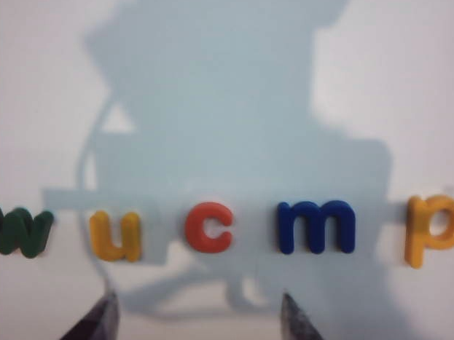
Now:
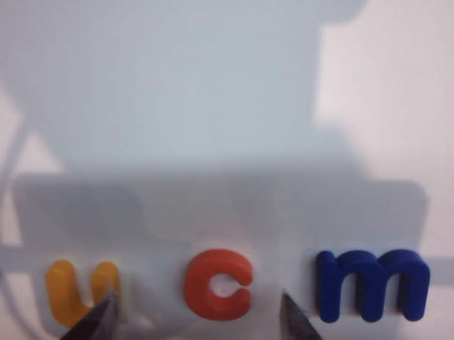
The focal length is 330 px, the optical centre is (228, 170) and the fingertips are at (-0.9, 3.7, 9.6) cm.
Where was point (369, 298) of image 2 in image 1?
[313, 236]
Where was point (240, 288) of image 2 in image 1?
[224, 230]
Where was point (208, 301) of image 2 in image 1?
[201, 239]
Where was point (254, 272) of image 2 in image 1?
[234, 217]
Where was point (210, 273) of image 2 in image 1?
[203, 218]
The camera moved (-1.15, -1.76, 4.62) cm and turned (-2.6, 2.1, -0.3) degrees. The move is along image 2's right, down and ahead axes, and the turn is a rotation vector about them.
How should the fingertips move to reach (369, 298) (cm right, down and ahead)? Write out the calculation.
Match in image 1: (313, 236)
Lens distortion: small
Without the rotation = (313, 236) rotated by (2.6, -2.1, 0.3) degrees = (299, 220)
Parallax in y = 220 - 298 = -78 px
Pixels from centre = 220 - 170 = 50 px
Depth = (focal length × move down - pixels from centre × move ahead) / parallax = (330 × (-1.76) - 50 × 4.62) / (-78) = (-580.8 - 231) / (-78) = -811.8 / (-78) = 10.4 cm
Right of the camera = (x - centre x) × depth / focal length = (369 - 228) × 10.4 / 330 = 4.4 cm
Down from the camera = (y - centre y) × depth / focal length = (298 - 170) × 10.4 / 330 = 4.0 cm
Offset = (right, down, depth) - fingertips = (4.4, 4.0, 10.4) - (-0.9, 3.7, 9.6) = (5.3, 0.3, 0.8) cm
Would closing now pinch that exact spot? no
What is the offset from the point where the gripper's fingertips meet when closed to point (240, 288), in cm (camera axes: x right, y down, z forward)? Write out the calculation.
Match in image 1: (224, 230)
Lens distortion: small
Without the rotation = (224, 230) rotated by (2.6, -2.1, 0.3) degrees = (212, 215)
Parallax in y = 215 - 288 = -73 px
Pixels from centre = 215 - 170 = 45 px
Depth = (focal length × move down - pixels from centre × move ahead) / parallax = (330 × (-1.76) - 45 × 4.62) / (-73) = (-580.8 - 207.9) / (-73) = -788.7 / (-73) = 10.8 cm
Right of the camera = (x - centre x) × depth / focal length = (240 - 228) × 10.8 / 330 = 0.4 cm
Down from the camera = (y - centre y) × depth / focal length = (288 - 170) × 10.8 / 330 = 3.9 cm
Offset = (right, down, depth) - fingertips = (0.4, 3.9, 10.8) - (-0.9, 3.7, 9.6) = (1.3, 0.2, 1.2) cm
Would closing now pinch that exact spot? maybe
